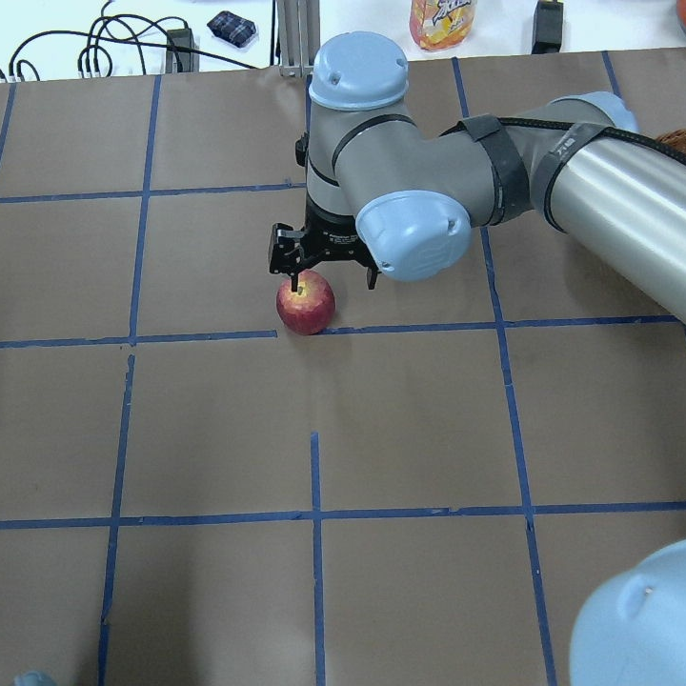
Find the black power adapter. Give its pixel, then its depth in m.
(548, 16), 1.175 m
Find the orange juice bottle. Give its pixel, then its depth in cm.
(434, 25), 114.7 cm
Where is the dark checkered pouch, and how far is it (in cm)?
(236, 30), 121.0 cm
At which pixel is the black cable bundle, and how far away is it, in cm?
(178, 41), 118.2 cm
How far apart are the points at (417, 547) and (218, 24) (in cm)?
98.0
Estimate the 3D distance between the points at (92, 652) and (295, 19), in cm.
87.6
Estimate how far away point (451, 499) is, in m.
0.786
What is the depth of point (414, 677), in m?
0.710
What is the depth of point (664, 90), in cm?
102.2
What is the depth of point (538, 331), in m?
0.868
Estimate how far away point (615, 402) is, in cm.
82.7
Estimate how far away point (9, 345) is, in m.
0.901
